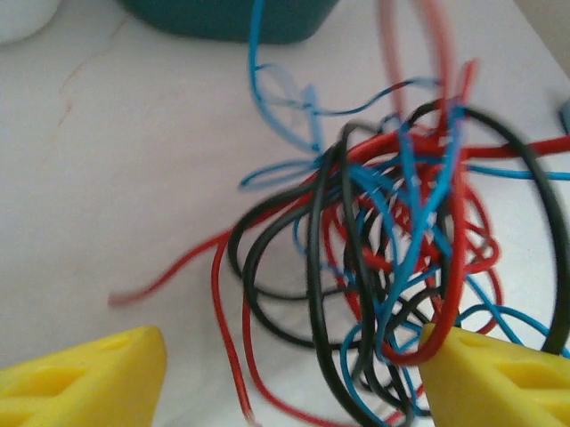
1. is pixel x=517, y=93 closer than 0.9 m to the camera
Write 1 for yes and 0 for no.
1
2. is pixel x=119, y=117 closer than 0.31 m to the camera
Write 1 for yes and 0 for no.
1
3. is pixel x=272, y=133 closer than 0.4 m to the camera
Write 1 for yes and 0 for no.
1
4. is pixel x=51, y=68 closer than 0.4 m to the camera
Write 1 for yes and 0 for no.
1
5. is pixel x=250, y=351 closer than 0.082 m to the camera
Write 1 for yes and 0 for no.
0
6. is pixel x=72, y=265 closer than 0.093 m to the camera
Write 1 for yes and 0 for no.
0
